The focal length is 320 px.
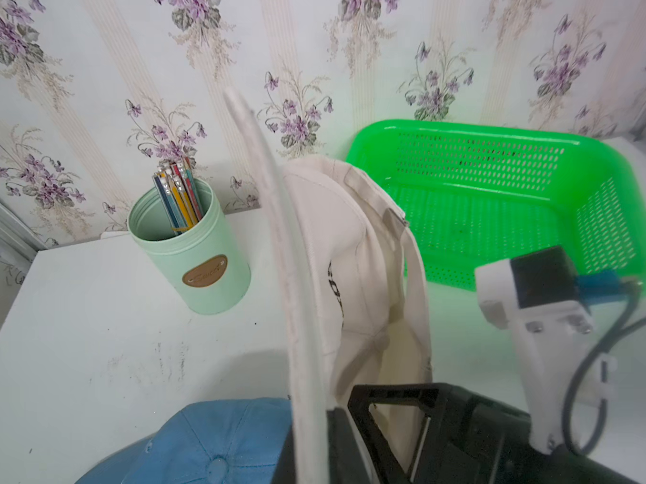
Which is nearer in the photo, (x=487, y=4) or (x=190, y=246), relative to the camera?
(x=190, y=246)

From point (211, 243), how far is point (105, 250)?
31.0cm

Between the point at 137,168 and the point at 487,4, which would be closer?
the point at 487,4

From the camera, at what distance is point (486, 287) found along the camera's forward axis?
17.1 centimetres

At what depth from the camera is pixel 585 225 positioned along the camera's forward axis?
0.455m

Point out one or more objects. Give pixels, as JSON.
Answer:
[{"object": "crown", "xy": [362, 257]}]

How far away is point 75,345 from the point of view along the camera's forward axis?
460mm

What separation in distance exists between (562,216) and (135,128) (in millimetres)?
680

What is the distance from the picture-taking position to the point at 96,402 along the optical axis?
0.408 metres

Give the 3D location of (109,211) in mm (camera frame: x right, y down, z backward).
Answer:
(-395, -54, -592)

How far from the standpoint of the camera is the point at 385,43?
473 mm

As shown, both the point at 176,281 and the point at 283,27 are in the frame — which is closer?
the point at 176,281

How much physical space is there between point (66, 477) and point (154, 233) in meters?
0.274

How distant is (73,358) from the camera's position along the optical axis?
0.450 m

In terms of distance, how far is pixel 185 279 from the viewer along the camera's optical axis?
0.398 metres

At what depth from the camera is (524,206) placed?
20.56 inches

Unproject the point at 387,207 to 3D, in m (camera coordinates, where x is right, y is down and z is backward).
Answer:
(0.041, -0.021, -0.207)

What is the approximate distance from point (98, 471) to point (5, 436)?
0.544 feet
